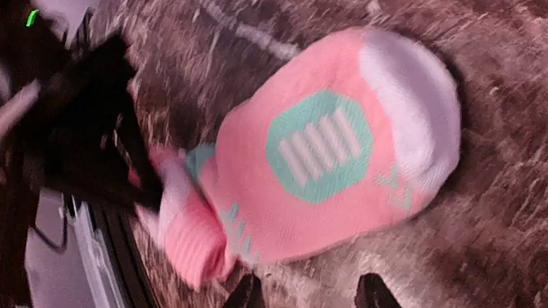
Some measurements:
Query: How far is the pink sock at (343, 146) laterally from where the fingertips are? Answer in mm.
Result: 13 mm right.
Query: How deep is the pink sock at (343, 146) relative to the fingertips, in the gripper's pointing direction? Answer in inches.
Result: About 2.5 in.
